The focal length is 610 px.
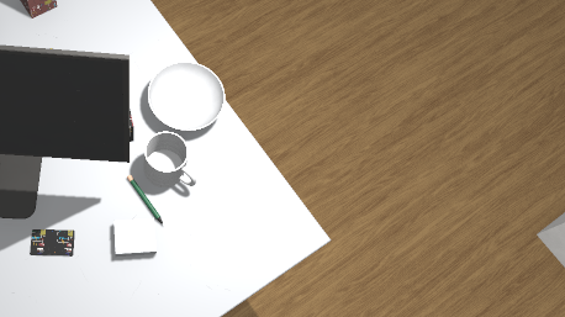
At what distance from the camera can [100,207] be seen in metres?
1.222

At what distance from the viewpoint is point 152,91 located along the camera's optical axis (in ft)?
4.296

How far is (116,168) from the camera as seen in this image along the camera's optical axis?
1262 mm

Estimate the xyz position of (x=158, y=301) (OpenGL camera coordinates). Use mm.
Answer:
(-245, -284, -1180)

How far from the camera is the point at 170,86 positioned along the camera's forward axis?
1353 mm

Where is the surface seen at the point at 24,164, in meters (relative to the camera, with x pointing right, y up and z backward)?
(-0.537, -0.012, -1.207)

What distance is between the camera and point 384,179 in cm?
245.8

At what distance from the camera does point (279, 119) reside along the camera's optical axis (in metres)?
2.454

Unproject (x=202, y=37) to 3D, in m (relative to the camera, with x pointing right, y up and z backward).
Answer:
(-0.331, 0.502, -2.517)

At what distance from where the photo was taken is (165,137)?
4.070ft

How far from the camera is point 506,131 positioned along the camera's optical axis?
2.671 m

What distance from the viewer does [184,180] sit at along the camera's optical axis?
126.0cm
